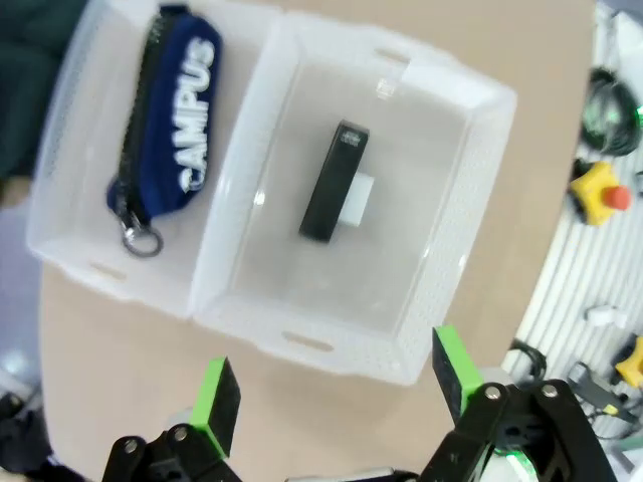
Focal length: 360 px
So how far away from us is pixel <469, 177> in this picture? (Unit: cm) It's roughly 31.2 cm from the lens.
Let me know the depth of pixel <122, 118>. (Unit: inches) That's 13.6 in.
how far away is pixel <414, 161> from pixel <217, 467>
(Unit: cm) Around 35.0 cm, point to point.
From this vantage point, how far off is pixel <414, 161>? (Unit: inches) 14.6 in or so.
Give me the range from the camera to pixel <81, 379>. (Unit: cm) About 36.7 cm from the camera.
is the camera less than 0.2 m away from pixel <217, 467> yep
